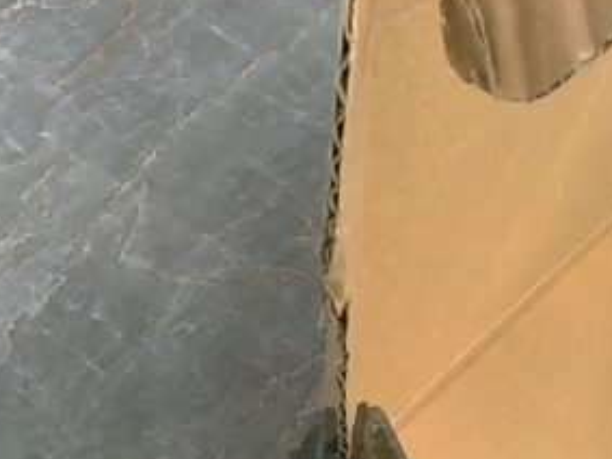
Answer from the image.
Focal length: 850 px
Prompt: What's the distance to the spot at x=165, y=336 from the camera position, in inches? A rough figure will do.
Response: Approximately 12 inches

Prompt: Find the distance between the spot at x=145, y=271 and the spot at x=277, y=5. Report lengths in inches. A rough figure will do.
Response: Approximately 6 inches

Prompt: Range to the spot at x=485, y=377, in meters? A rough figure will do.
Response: Approximately 0.34 meters

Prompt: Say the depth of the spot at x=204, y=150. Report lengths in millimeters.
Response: Approximately 359 millimeters

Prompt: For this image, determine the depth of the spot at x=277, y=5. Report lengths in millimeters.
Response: Approximately 415 millimeters

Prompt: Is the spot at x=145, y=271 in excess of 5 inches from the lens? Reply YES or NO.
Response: YES

